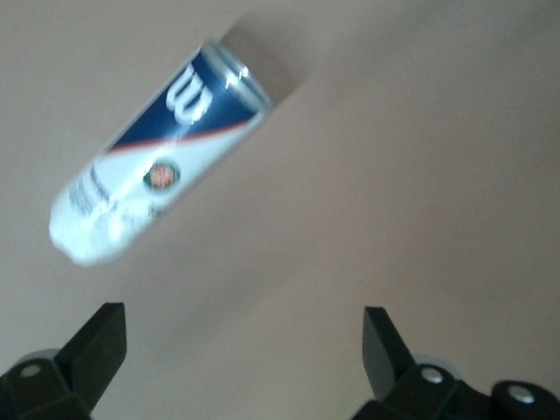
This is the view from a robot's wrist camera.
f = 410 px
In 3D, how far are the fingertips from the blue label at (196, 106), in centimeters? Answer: 17.5 cm.
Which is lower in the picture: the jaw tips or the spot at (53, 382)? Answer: The spot at (53, 382).
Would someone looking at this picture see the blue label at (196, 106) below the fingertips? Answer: No.
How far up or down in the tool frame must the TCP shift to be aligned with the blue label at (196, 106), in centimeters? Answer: Up by 10.1 cm.
